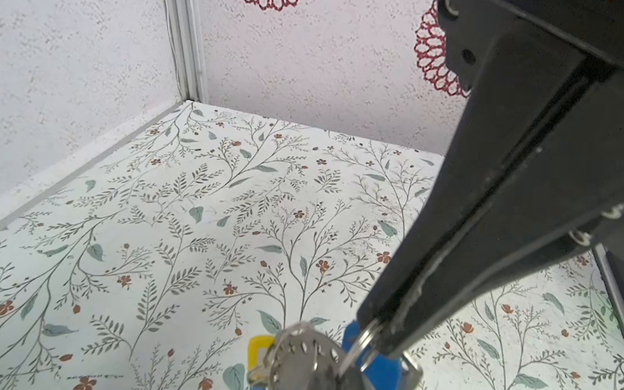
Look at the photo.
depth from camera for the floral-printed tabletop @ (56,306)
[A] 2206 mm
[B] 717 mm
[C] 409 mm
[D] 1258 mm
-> C
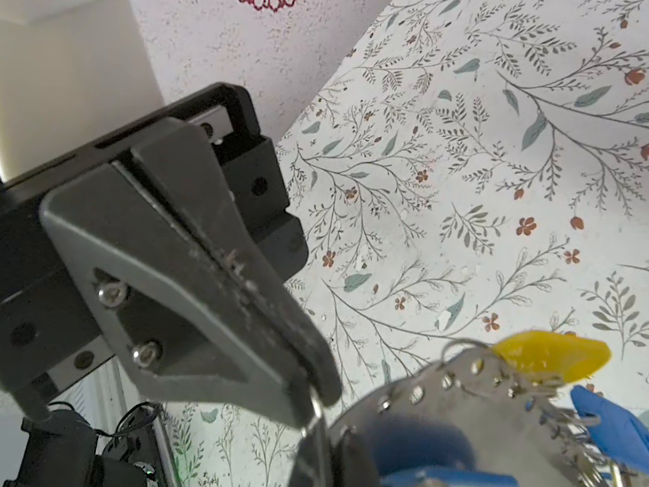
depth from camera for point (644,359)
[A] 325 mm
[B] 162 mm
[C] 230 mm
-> A
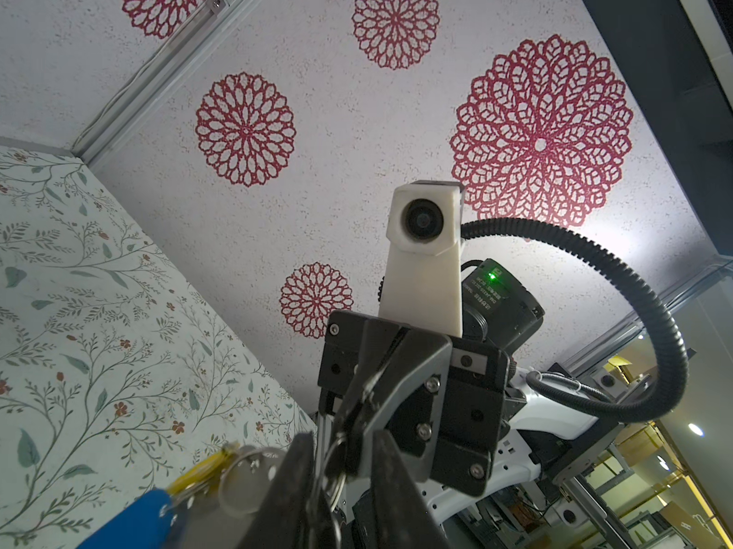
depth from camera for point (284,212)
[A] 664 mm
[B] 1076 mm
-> A
